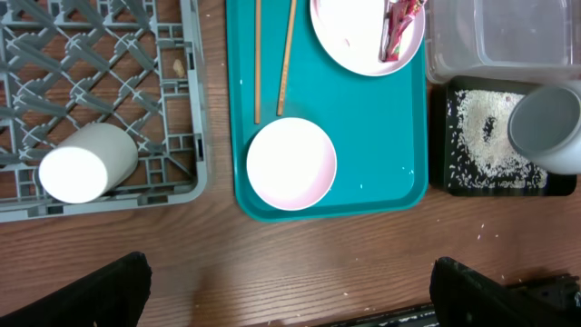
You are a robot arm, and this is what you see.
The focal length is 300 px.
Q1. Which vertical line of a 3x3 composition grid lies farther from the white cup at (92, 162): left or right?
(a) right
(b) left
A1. a

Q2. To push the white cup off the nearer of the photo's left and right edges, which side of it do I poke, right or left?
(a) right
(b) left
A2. a

